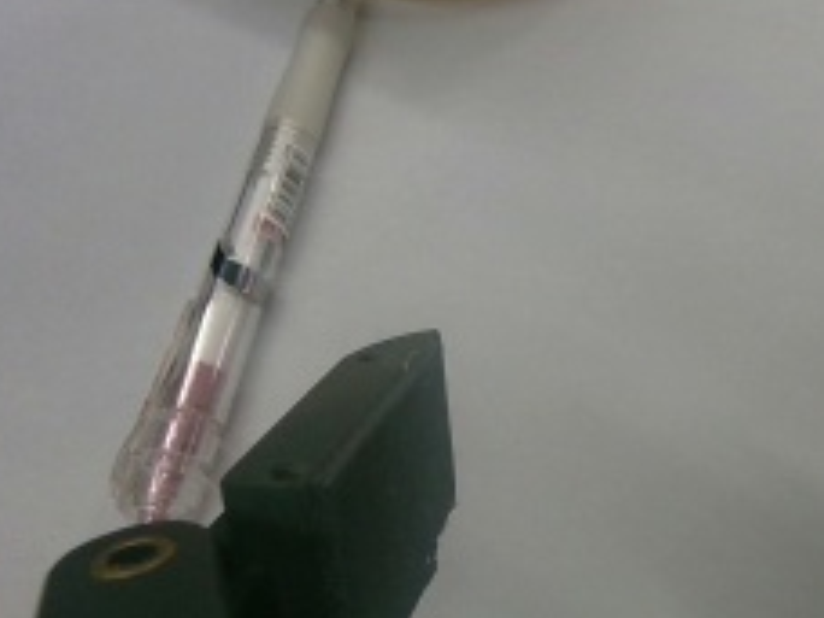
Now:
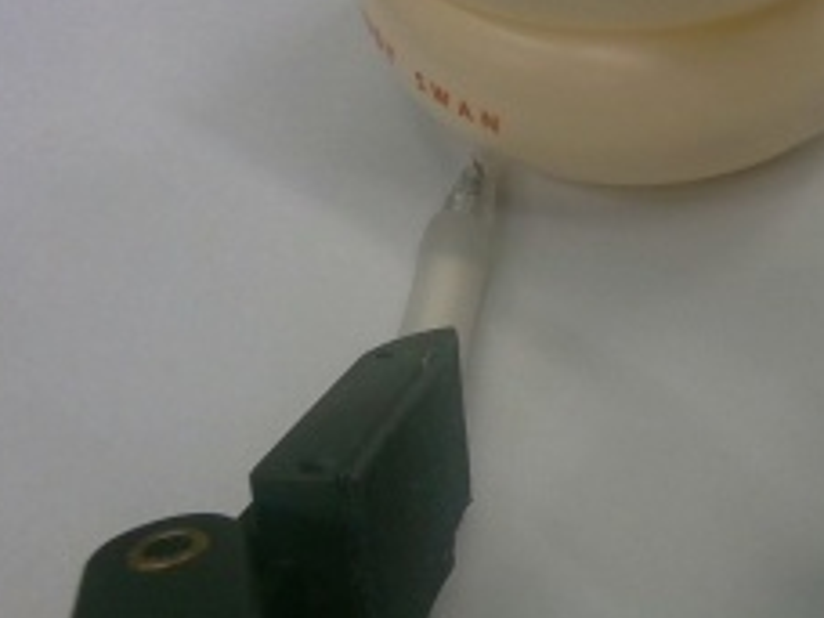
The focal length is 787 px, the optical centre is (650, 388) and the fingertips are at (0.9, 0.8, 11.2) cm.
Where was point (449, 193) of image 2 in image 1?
out of view
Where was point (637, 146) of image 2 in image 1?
out of view
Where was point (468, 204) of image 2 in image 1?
[335, 1]
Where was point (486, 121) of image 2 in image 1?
out of view
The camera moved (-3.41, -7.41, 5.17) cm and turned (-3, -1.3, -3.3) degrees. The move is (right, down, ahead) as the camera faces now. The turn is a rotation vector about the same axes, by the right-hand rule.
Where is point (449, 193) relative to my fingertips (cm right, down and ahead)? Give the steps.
Same point in image 1: out of view, so can't triangulate
Estimated depth ≈ 13.4 cm
Right of the camera = (x − centre x) × depth / focal length = (449 − 650) × 13.4 / 787 = -3.4 cm
Down from the camera = (y − centre y) × depth / focal length = (193 − 388) × 13.4 / 787 = -3.3 cm
Offset = (right, down, depth) − fingertips = (-3.4, -3.3, 13.4) − (0.9, 0.8, 11.2) = (-4.3, -4.1, 2.2) cm
Would the fingertips close on that exact spot? no
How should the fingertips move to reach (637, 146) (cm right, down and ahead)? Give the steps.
Same point in image 1: out of view, so can't triangulate
Estimated depth ≈ 12.1 cm
Right of the camera = (x − centre x) × depth / focal length = (637 − 650) × 12.1 / 787 = -0.2 cm
Down from the camera = (y − centre y) × depth / focal length = (146 − 388) × 12.1 / 787 = -3.7 cm
Offset = (right, down, depth) − fingertips = (-0.2, -3.7, 12.1) − (0.9, 0.8, 11.2) = (-1.1, -4.5, 0.9) cm
Would the fingertips close on that exact spot? no
